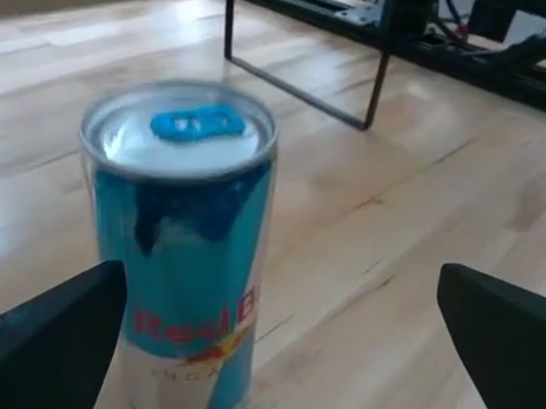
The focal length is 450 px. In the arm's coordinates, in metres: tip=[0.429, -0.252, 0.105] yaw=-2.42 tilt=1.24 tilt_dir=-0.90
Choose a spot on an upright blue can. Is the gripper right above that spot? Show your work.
Upright blue can: pixel (180, 249)
Spot straight below the gripper: below the picture
Gap right in the picture: about -0.026 m
Gap up in the picture: about 0.011 m
Picture right, in the arm's axes = (cos(yaw), sin(yaw)) = (cos(-2.42), sin(-2.42)) = (-0.751, -0.661)
Picture up, in the arm's axes = (-sin(yaw), cos(yaw)) = (0.661, -0.751)
Move = gap right * picture right + gap up * picture up = -0.026 * (-0.751, -0.661) + 0.011 * (0.661, -0.751) = (0.027, 0.009) m
Goal = tip + move = (0.429, -0.252) + (0.027, 0.009) = (0.456, -0.243) m
Length of the move = sqrt(0.027^2 + 0.009^2) = 0.028 m
Lined up (within 0.02 m)? 0.028 >= 0.02, so no
